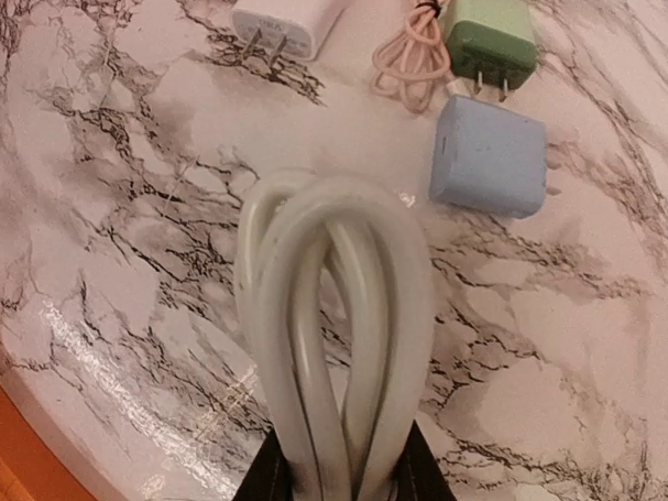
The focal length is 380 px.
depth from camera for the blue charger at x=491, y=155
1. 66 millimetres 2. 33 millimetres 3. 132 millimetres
3
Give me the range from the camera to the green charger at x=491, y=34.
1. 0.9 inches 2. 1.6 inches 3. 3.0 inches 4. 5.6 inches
4
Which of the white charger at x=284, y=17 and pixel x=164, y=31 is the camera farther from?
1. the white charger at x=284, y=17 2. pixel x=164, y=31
2
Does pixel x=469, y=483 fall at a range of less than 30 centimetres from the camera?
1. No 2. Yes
2
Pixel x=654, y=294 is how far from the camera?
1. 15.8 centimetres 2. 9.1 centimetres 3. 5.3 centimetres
1
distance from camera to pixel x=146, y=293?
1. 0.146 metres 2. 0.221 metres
1
